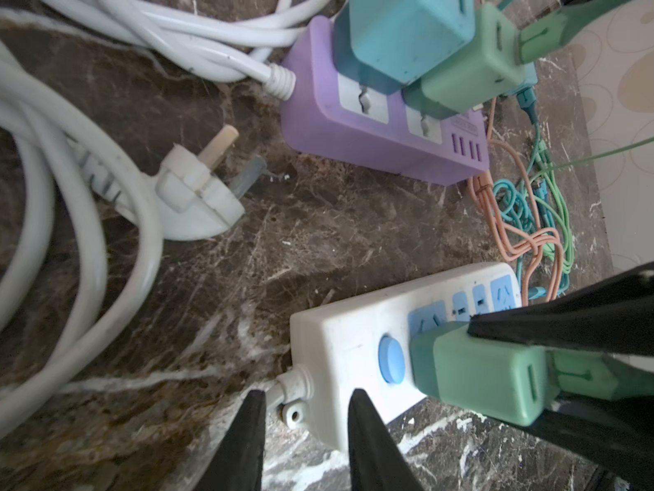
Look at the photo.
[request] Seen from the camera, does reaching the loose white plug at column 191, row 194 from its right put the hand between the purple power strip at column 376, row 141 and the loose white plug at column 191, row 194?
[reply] Yes.
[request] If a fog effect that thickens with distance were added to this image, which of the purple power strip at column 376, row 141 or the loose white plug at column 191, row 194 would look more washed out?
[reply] The purple power strip.
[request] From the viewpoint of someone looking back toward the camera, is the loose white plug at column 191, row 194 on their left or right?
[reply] Right.
